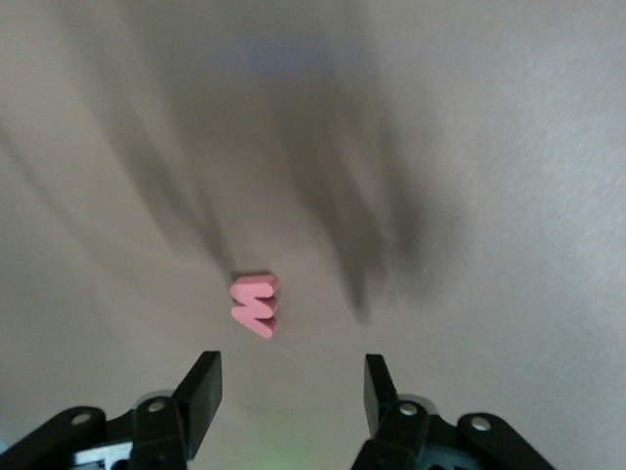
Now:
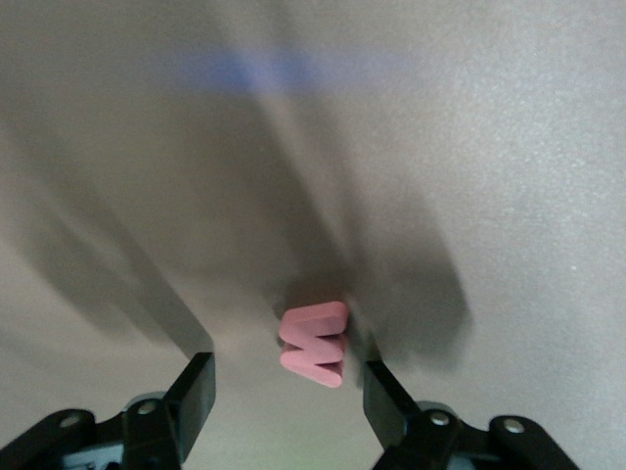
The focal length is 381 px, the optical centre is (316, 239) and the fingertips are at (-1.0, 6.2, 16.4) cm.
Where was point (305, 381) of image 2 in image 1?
[247, 329]
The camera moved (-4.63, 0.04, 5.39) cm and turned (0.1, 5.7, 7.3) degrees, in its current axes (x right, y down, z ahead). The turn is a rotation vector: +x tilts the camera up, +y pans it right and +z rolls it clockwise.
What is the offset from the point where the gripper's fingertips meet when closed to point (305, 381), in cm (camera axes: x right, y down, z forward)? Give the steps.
Same point in image 1: (247, 329)
Lens distortion: small
Without the rotation = (247, 329) rotated by (-0.1, -5.7, -7.3) degrees = (220, 342)
Shift in x = 220 - 305 = -85 px
Pixels from centre = 220 - 316 = -96 px
Depth = (focal length × move right - pixels from centre × move ahead) / shift = (381 × (-4.63) - (-96) × 5.39) / (-85) = (-1764.03 - (-517.44)) / (-85) = -1246.59 / (-85) = 14.7 cm
Right of the camera = (x - centre x) × depth / focal length = (305 - 316) × 14.7 / 381 = -0.4 cm
Down from the camera = (y - centre y) × depth / focal length = (381 - 239) × 14.7 / 381 = 5.5 cm
From the fingertips = (right, down, depth) - fingertips = (-0.4, 5.5, 14.7) - (-1.0, 6.2, 16.4) = (0.6, -0.7, -1.7) cm
Would the fingertips close on that exact spot? yes
